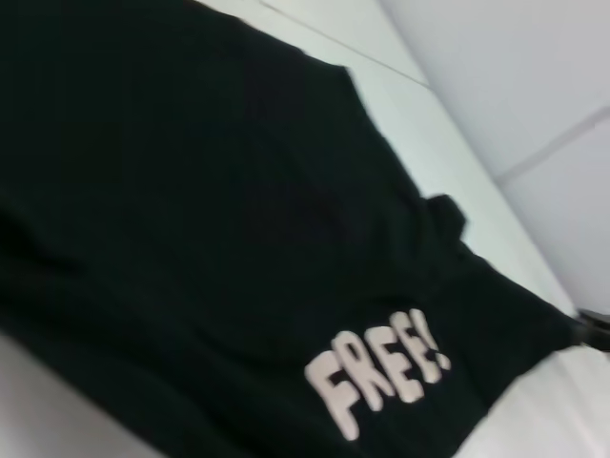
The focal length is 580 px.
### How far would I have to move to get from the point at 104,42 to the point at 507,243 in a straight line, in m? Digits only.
0.603

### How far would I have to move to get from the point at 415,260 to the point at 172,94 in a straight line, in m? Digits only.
0.243

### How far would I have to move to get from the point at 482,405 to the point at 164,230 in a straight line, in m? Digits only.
0.292

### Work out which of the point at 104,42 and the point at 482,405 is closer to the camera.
point at 104,42

